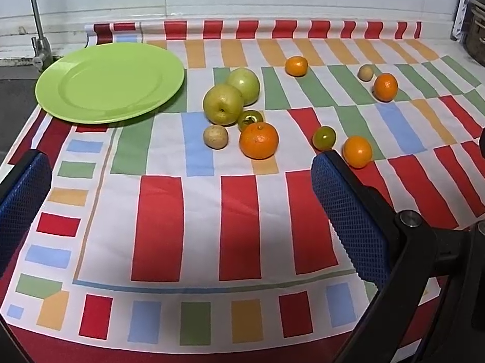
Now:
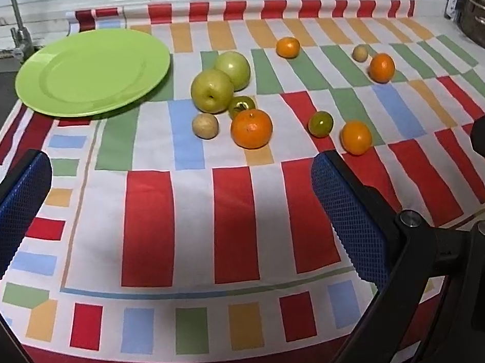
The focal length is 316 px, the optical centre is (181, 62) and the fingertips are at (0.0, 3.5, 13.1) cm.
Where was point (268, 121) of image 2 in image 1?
[274, 134]
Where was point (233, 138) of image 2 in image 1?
[241, 149]
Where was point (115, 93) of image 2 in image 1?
[132, 103]
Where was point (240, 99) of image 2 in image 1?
[249, 113]
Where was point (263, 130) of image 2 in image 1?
[270, 142]
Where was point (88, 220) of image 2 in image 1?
[102, 218]
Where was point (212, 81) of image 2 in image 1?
[223, 95]
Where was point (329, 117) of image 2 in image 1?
[332, 132]
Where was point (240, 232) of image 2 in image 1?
[244, 235]
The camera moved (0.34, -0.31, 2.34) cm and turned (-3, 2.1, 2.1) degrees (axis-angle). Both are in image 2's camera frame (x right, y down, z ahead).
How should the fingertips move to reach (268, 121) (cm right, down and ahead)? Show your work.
Match in image 1: (274, 134)
Lens distortion: small
Corrected for the turn = (274, 134) rotated by (3, -2.1, -2.1) degrees = (263, 113)
Parallax in y = 113 − 121 = -8 px, too small to triangulate
Estimated depth ≈ 30.1 cm
Right of the camera ≈ 8.6 cm
Down from the camera ≈ 5.9 cm
From the fingertips = (right, down, depth) − fingertips = (8.6, 5.9, 30.1) − (0.0, 3.5, 13.1) = (8.6, 2.4, 17.0) cm
Would the fingertips close on that exact spot? no
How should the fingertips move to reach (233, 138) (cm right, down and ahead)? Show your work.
Match in image 1: (241, 149)
Lens distortion: small
Corrected for the turn = (241, 149) rotated by (3, -2.1, -2.1) degrees = (231, 129)
Parallax in y = 129 − 138 = -9 px, too small to triangulate
Estimated depth ≈ 30.8 cm
Right of the camera ≈ 5.2 cm
Down from the camera ≈ 7.6 cm
From the fingertips = (right, down, depth) − fingertips = (5.2, 7.6, 30.8) − (0.0, 3.5, 13.1) = (5.2, 4.1, 17.7) cm
Would the fingertips close on that exact spot? no
